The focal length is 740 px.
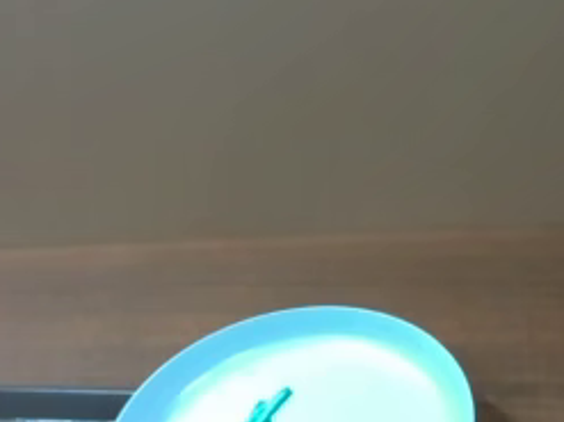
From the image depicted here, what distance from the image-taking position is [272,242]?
0.66 metres

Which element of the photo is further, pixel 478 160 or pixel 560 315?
pixel 478 160

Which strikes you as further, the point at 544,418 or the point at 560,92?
the point at 560,92

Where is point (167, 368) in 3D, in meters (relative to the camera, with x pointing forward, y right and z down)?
(0.417, -0.062, 0.088)

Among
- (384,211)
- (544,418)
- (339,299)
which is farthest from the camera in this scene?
(384,211)

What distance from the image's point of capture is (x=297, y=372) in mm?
413

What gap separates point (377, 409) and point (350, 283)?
188 millimetres

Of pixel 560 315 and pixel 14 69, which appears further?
pixel 14 69

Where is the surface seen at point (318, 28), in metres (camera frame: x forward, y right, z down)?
(0.584, 0.030, -0.141)

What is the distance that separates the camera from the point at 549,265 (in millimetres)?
526

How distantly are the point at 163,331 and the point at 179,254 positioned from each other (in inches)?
5.49

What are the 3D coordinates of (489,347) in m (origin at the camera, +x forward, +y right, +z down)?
(0.444, 0.129, 0.085)

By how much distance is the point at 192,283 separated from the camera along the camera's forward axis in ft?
2.00

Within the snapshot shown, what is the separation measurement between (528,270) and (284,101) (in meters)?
0.24

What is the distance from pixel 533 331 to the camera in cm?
45.1

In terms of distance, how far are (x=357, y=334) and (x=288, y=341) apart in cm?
4.2

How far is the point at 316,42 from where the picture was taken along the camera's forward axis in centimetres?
58.9

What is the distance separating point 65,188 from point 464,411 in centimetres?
48.1

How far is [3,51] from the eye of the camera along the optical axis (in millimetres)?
668

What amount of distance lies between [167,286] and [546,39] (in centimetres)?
35.2

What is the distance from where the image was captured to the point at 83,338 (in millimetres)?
555

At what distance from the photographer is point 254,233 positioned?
0.68 m

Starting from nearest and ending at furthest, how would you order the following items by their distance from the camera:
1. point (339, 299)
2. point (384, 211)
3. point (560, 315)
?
point (560, 315)
point (339, 299)
point (384, 211)
